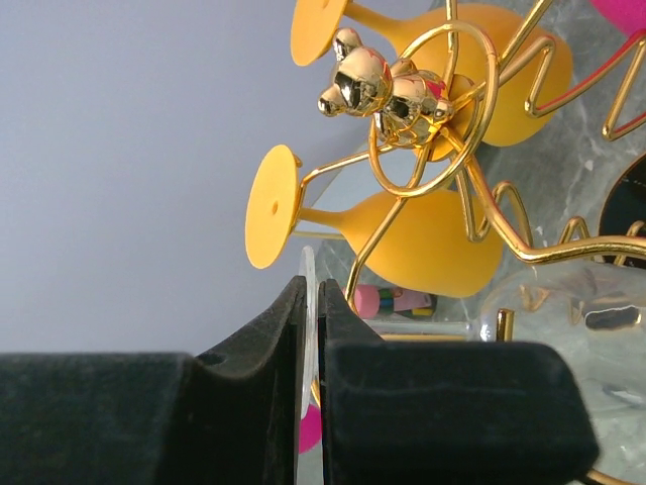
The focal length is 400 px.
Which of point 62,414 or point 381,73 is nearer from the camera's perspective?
point 62,414

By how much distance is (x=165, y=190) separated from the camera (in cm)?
65.8

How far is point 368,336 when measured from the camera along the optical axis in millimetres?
87

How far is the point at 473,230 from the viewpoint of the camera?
0.178 meters

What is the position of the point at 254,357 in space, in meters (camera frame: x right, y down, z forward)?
(-0.015, 0.023, 0.077)

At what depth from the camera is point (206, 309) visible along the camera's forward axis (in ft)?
2.785

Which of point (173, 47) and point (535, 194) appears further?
point (173, 47)

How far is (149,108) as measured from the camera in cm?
57.3

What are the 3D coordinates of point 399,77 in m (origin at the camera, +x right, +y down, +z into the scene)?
(0.024, -0.056, 0.138)

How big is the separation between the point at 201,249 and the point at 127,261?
0.130 metres

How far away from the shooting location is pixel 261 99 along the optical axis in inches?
24.41

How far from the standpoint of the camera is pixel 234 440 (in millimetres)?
51

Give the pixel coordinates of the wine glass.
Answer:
[305, 265]

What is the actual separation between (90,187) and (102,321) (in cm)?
30.3

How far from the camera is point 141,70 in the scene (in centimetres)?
53.9

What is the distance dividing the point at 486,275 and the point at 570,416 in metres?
0.262

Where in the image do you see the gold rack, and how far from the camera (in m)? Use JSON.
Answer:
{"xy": [444, 112], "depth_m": 0.143}

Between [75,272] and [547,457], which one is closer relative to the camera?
[547,457]

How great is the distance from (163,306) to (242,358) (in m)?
0.807
